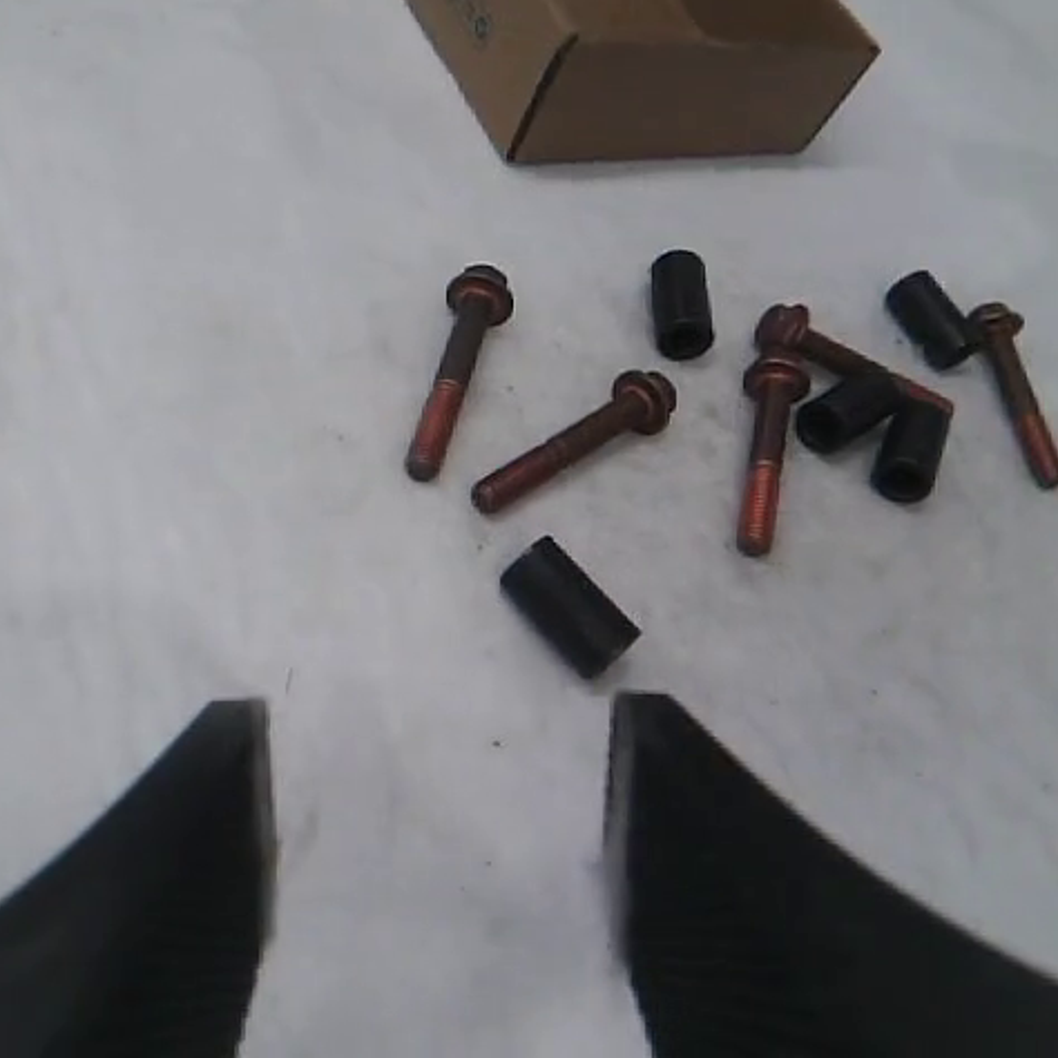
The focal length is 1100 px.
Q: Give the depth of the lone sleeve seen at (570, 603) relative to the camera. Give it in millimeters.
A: approximately 262 mm
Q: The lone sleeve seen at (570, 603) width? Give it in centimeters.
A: approximately 1.7 cm
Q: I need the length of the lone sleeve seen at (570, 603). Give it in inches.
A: approximately 1.3 in
